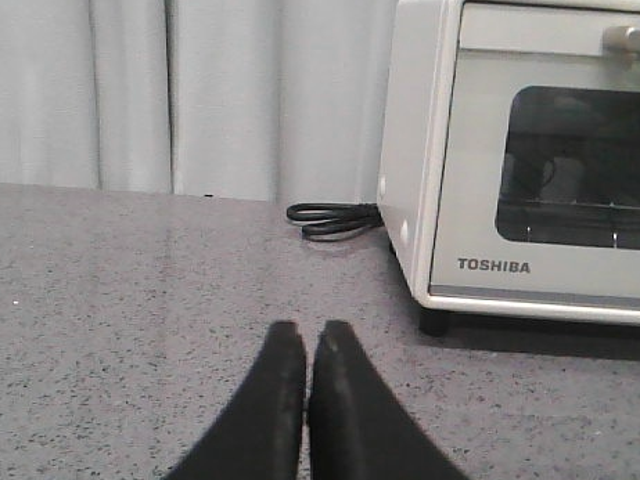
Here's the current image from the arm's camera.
The distance between the lens and point x=222, y=179 is 68.1 centimeters.
The distance between the lens and point x=229, y=141 is 66.9 centimeters.
The distance between the lens and point x=115, y=43 is 64.4 centimeters.
The distance between the lens and point x=141, y=67 is 63.8 centimeters.
The distance between the lens and point x=261, y=108 is 66.2 centimeters.
The distance between the lens and point x=13, y=340 is 38.2 centimeters.
The image puts point x=69, y=411 at a depth of 32.4 centimeters.
The straight-line distance between point x=13, y=340 and point x=261, y=108 is 35.2 centimeters.
